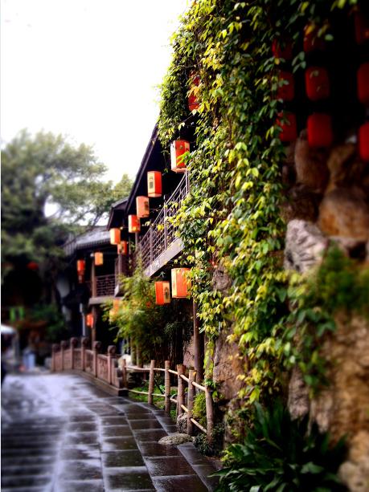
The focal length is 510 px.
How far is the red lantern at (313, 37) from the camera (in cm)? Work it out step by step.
Edge pixels: (312, 25), (312, 51)
Physical size ≈ 23.9 cm
Size in pixels = 51 − 25 = 26 px
Depth = focal length × physical size / size in pixels = 510 × 23.9 / 26 = 468.8 cm
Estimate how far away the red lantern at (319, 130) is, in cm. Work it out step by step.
Edge pixels: (320, 113), (320, 147)
Physical size ≈ 29.5 cm
Size in pixels = 147 − 113 = 34 px
Depth = focal length × physical size / size in pixels = 510 × 29.5 / 34 = 442.5 cm
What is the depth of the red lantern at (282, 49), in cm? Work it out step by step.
Edge pixels: (277, 40), (277, 59)
Physical size ≈ 18.7 cm
Size in pixels = 59 − 40 = 19 px
Depth = focal length × physical size / size in pixels = 510 × 18.7 / 19 = 501.9 cm
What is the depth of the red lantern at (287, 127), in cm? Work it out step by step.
Edge pixels: (286, 113), (286, 142)
Physical size ≈ 29.2 cm
Size in pixels = 142 − 113 = 29 px
Depth = focal length × physical size / size in pixels = 510 × 29.2 / 29 = 513.5 cm
